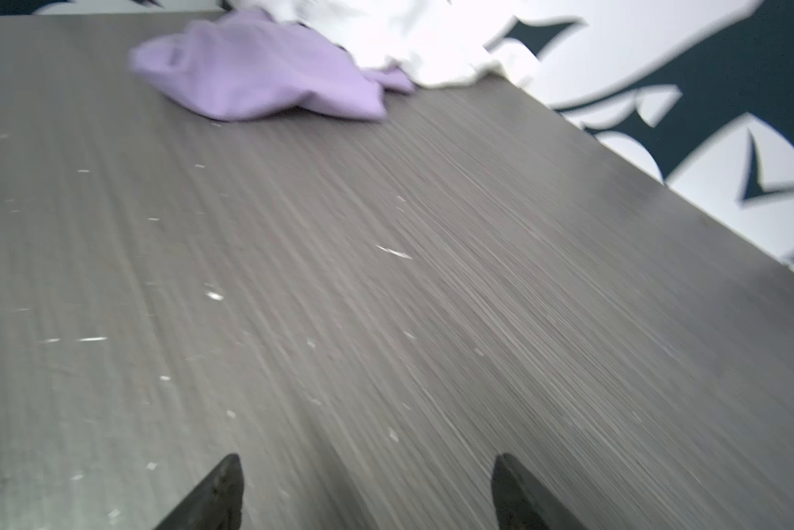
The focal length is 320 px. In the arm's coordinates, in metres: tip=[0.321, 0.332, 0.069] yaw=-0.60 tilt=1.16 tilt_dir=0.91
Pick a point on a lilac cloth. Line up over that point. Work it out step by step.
Lilac cloth: pixel (241, 67)
Where the gripper would land: (348, 500)
Error right in the picture ≈ -0.107 m
Error up in the picture ≈ 0.290 m
Picture right, in the arm's axes = (cos(yaw), sin(yaw)) = (cos(-0.60), sin(-0.60)) = (0.825, -0.565)
Picture up, in the arm's axes = (-sin(yaw), cos(yaw)) = (0.565, 0.825)
Move = error right × picture right + error up × picture up = -0.107 × (0.825, -0.565) + 0.290 × (0.565, 0.825) = (0.076, 0.300) m
Target = tip + move = (0.321, 0.332) + (0.076, 0.300) = (0.397, 0.632) m
Length of the move = √(0.076² + 0.300²) = 0.309 m
Lined up before the move (within 0.02 m)? 0.309 ≥ 0.02, so no
